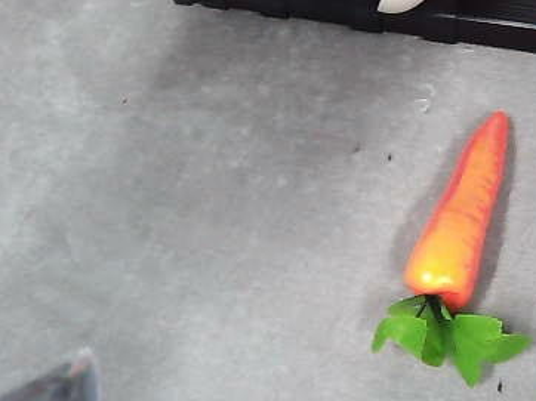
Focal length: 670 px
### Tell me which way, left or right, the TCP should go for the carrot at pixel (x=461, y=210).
Right

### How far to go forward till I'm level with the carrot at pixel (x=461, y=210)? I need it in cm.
24.4 cm

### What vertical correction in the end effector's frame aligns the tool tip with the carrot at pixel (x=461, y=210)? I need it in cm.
Down by 4.6 cm

